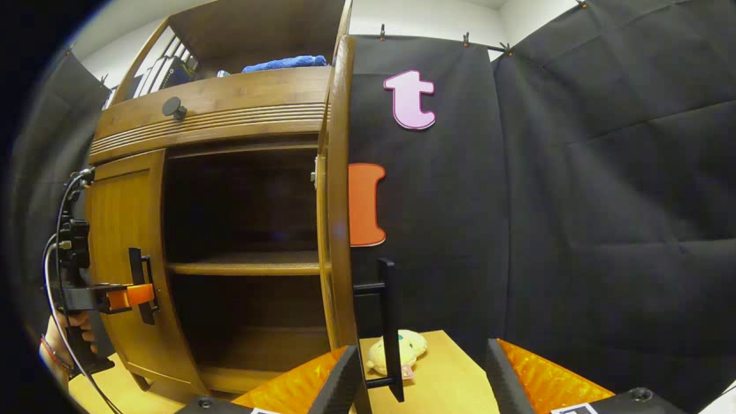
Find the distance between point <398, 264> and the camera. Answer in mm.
943 millimetres

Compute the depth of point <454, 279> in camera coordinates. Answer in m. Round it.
0.92 metres

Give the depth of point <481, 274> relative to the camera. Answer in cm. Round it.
91 centimetres

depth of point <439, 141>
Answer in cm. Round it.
98 centimetres

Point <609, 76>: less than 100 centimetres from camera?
yes

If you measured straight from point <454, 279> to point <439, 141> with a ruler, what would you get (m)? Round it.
0.56 metres

